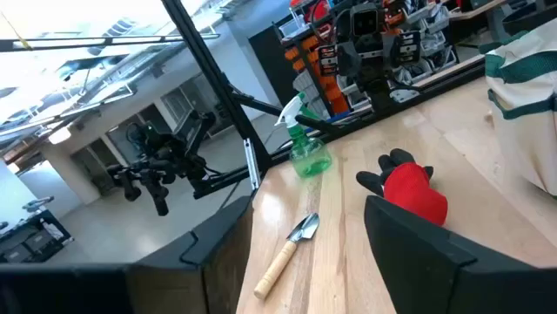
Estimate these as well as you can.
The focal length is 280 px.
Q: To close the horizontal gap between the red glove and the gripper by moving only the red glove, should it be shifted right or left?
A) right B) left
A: B
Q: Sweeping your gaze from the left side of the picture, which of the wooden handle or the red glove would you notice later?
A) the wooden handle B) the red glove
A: B
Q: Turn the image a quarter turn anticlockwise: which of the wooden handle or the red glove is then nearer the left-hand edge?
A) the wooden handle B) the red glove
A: B
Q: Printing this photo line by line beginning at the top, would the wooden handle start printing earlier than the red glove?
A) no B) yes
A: A
